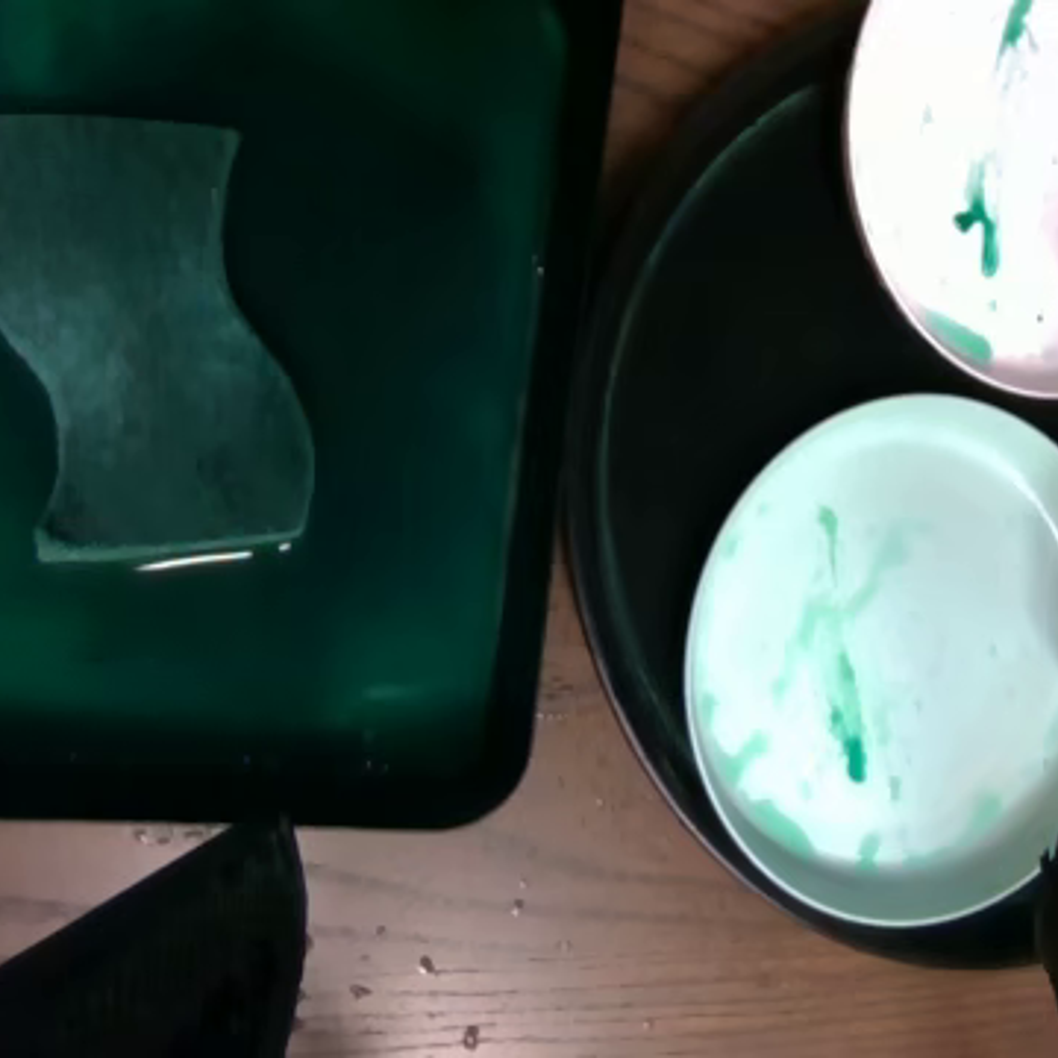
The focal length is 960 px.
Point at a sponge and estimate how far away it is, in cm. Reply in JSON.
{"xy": [83, 210], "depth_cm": 26.4}
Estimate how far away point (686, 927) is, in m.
0.330
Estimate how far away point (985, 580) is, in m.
0.363
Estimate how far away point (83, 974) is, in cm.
6.3
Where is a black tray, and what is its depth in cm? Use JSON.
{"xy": [747, 336], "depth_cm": 32.9}
